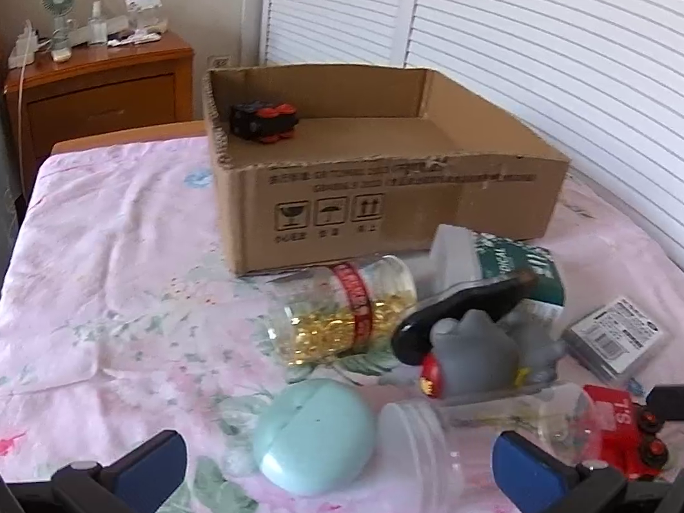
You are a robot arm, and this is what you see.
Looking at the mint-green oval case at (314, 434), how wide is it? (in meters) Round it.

About 0.05m.

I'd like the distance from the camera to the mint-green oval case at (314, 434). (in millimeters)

About 198mm.

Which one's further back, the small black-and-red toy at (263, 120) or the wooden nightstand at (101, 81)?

The wooden nightstand.

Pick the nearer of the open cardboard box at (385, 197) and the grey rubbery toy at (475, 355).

The grey rubbery toy.

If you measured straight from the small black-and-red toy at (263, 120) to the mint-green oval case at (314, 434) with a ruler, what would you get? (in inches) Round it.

About 12in.

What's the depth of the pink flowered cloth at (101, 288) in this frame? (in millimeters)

About 279mm.

